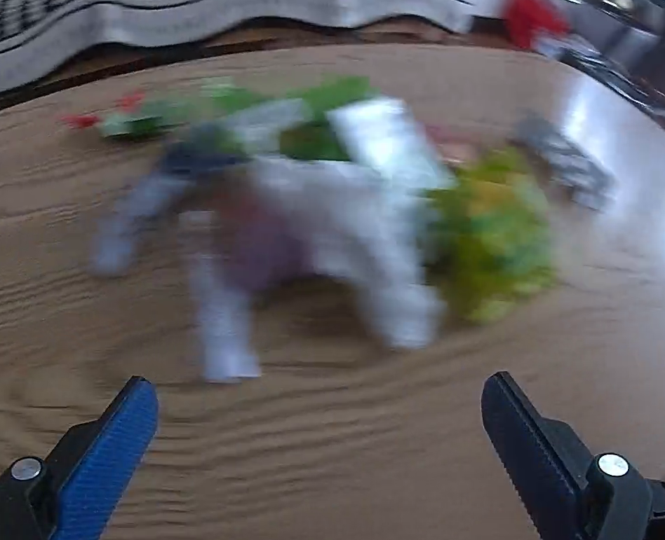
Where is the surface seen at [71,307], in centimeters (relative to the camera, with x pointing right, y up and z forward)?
(-15.0, -2.2, 21.5)

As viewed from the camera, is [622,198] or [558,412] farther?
[622,198]

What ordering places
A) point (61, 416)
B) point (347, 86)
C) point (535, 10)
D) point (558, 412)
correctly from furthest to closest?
1. point (535, 10)
2. point (347, 86)
3. point (558, 412)
4. point (61, 416)

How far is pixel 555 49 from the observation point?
6.328 ft

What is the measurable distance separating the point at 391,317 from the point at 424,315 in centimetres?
2.6

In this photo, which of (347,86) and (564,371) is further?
(347,86)

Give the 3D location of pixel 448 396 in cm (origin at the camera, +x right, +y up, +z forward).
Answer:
(5.7, -6.2, 20.2)

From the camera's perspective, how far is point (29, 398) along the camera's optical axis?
17.6cm

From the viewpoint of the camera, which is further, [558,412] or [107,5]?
[107,5]

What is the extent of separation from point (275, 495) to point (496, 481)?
10.0 centimetres

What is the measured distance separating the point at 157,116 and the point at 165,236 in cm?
11.7

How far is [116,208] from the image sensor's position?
0.27 metres

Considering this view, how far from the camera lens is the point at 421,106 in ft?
1.30

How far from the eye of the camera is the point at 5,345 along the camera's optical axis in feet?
0.63

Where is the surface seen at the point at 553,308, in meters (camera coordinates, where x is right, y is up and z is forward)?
(0.137, -0.024, 0.243)

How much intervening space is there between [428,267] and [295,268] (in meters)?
0.09

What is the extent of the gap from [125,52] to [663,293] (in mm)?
1063

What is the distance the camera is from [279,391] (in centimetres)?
19.7

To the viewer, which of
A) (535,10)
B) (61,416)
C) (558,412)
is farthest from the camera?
(535,10)

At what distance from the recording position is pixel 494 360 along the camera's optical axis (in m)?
0.22

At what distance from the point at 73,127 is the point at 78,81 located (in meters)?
0.71

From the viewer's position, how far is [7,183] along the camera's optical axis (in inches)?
11.09

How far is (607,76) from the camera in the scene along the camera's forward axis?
1.13 meters
